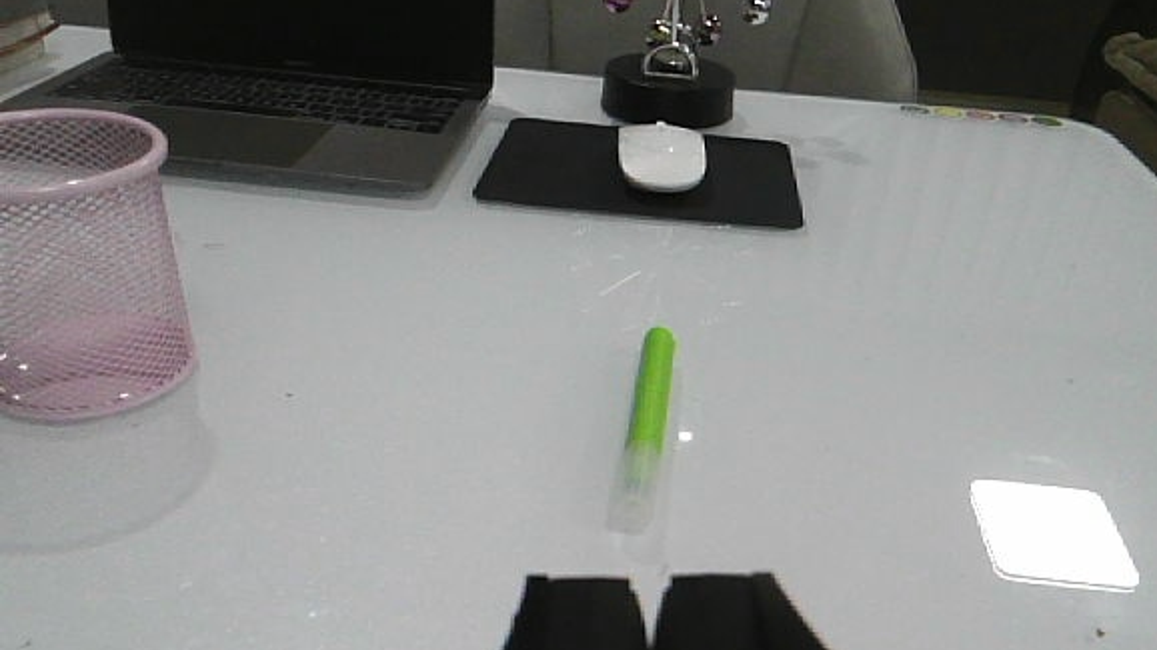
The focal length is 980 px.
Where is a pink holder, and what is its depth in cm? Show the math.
Position in the image: (95, 329)
Opposite edges: (97, 113), (97, 415)
Size in the image = 415 - 113 = 302 px
Real size: about 12.7 cm
Depth = focal length * real size / size in the image = 980 * 12.7 / 302 = 41.2 cm
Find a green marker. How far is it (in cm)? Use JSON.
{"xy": [647, 429], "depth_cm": 40.2}
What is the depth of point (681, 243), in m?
0.586
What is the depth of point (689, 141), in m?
0.662
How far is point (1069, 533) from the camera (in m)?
0.384
